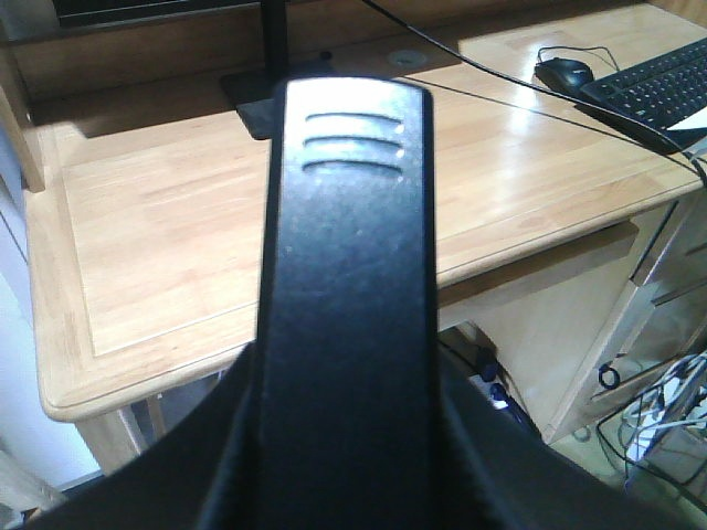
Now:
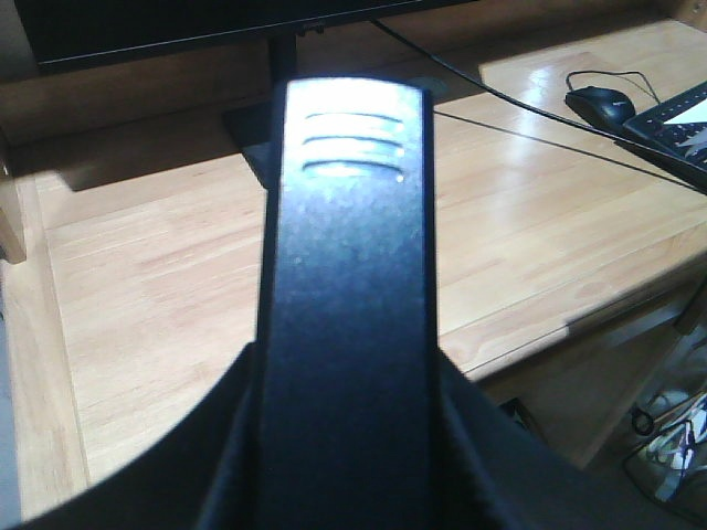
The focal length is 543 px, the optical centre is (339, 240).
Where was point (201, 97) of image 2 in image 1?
[202, 63]
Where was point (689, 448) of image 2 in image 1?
[660, 410]
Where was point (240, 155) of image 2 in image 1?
[234, 111]
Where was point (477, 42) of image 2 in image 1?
[459, 21]
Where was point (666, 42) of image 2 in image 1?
[637, 22]
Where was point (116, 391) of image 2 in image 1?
[118, 287]
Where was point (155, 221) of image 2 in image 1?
[156, 163]
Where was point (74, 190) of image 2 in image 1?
[87, 137]
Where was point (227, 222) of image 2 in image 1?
[219, 165]
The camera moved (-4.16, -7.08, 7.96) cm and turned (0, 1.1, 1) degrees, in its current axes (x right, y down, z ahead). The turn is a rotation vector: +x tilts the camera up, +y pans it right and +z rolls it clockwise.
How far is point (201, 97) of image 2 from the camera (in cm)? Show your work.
Match in image 1: (202, 63)
Lens distortion: small
Corrected for the turn = (202, 63) rotated by (0, -1.1, -1) degrees = (188, 65)
Shift in y = 65 - 97 = -32 px
Pixels from centre = 65 - 240 = -175 px
Depth = (focal length * move down - pixels from centre * move ahead) / shift = (543 * (-7.08) - (-175) * 7.96) / (-32) = (-3844.44 - (-1393)) / (-32) = -2451.44 / (-32) = 76.6 cm
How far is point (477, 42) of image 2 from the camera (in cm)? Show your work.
Match in image 1: (459, 21)
Lens distortion: small
Corrected for the turn = (459, 21) rotated by (0, -1.1, -1) degrees = (444, 20)
Shift in x = 444 - 477 = -33 px
Pixels from centre = 444 - 339 = 105 px
Depth = (focal length * move right - pixels from centre * move ahead) / shift = (543 * (-4.16) - 105 * 7.96) / (-33) = (-2258.88 - 835.8) / (-33) = -3094.68 / (-33) = 93.8 cm
